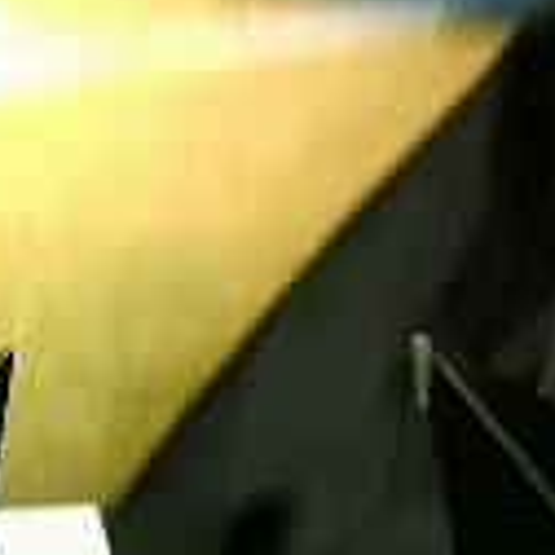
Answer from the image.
[INFO] the spot at pixel (266,160) distance from viewpoint: 32.4 cm
[INFO] the spot at pixel (41,323) observed depth: 30.8 cm
[INFO] the spot at pixel (112,112)-to-spot at pixel (469,213) depth gap: 7.3 cm
[INFO] dist the spot at pixel (19,486) to the spot at pixel (469,213): 17.4 cm
